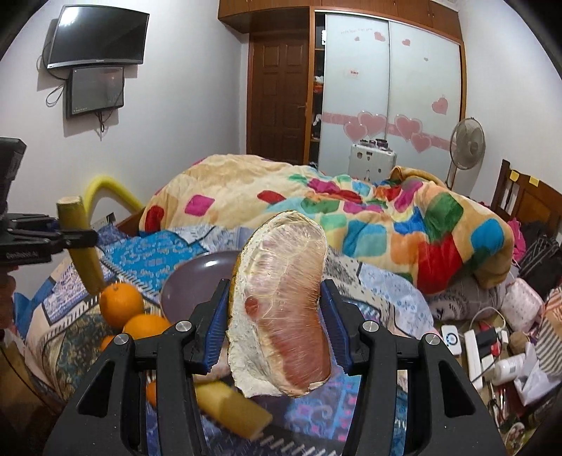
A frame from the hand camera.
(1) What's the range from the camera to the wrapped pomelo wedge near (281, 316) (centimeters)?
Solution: 9.5
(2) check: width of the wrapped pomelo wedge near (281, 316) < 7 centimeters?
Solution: yes
